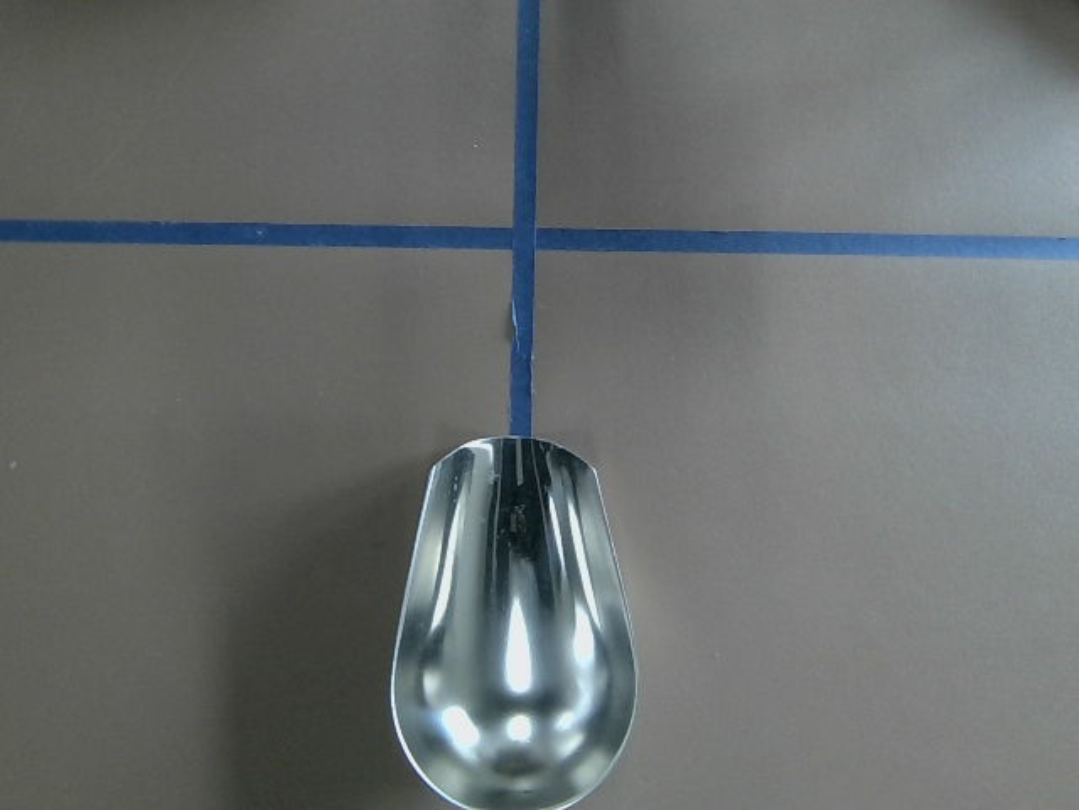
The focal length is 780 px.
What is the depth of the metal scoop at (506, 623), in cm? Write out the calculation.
Actual span ≈ 9.3 cm
Edges: (400, 623), (629, 623)
Apparent span = 629 - 400 = 229 px
Distance = focal length · actual span / apparent span = 780 · 9.3 / 229 = 31.7 cm
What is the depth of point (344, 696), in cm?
34.4
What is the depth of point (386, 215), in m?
0.35
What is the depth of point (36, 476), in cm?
34.4
